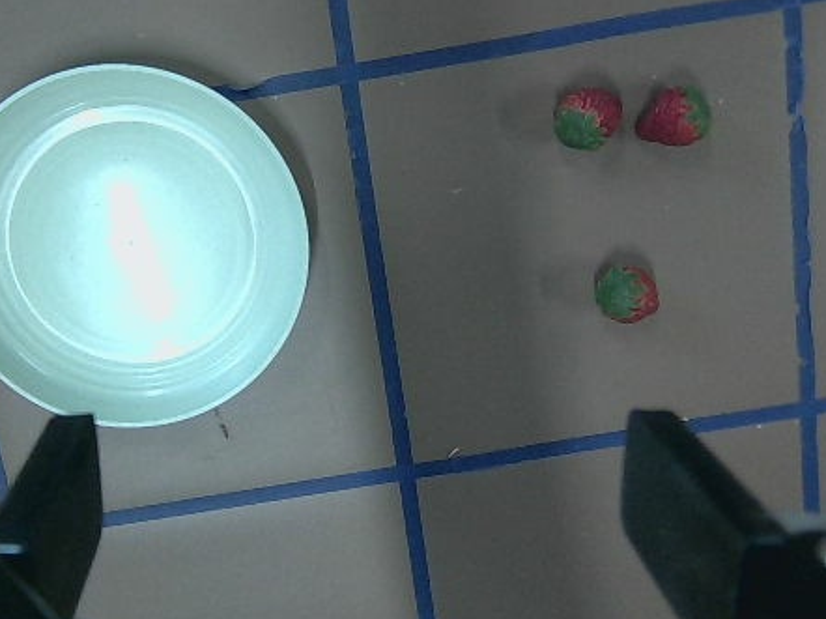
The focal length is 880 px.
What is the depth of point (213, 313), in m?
0.484
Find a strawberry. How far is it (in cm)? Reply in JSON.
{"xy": [587, 116], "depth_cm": 44.3}
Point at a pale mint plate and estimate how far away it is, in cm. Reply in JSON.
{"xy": [122, 221], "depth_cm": 47.6}
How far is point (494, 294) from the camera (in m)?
0.494
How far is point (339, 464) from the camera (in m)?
0.514
